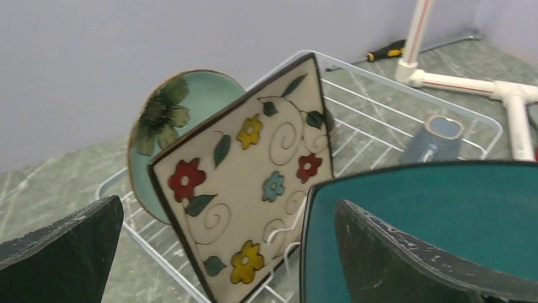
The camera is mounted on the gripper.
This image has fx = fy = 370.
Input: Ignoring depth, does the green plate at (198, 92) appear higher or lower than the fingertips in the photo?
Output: Higher
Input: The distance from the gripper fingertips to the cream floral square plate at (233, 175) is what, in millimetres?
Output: About 203 millimetres
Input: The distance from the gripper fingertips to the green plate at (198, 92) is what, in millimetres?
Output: About 323 millimetres
